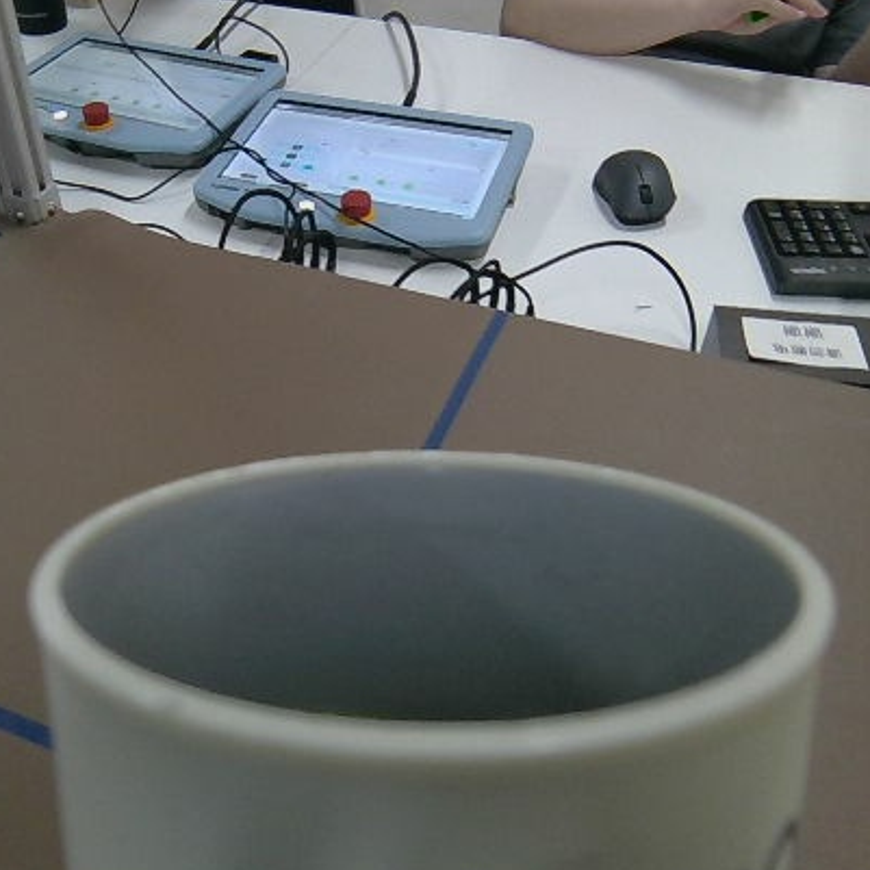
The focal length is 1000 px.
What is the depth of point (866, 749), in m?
0.46
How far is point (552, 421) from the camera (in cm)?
62.3
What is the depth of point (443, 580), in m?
0.15
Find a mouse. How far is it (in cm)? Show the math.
Position in the image: (632, 181)
Edge pixels: (609, 207), (665, 165)
Size in the image = sqrt((665 - 609)^2 + (207 - 165)^2) = 70 px
True size ≈ 6.6 cm
Depth = focal length * true size / size in the image = 1000 * 6.6 / 70 = 94.3 cm
